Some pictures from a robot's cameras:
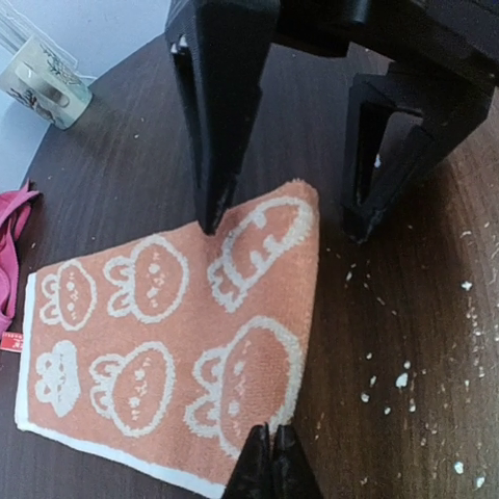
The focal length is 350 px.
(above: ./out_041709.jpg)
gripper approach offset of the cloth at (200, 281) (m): 0.088
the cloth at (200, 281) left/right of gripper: left
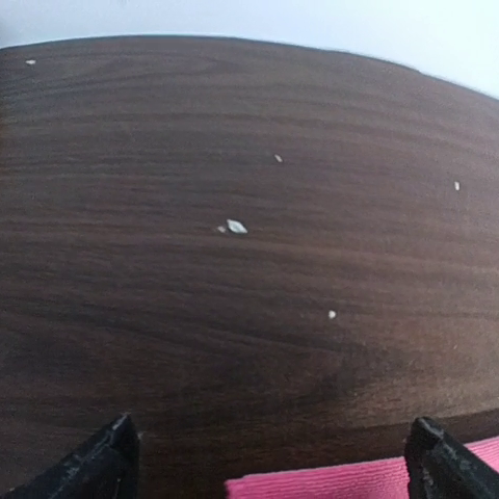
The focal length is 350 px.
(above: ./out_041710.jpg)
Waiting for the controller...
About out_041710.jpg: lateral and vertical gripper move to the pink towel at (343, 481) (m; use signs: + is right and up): +0.026, -0.030
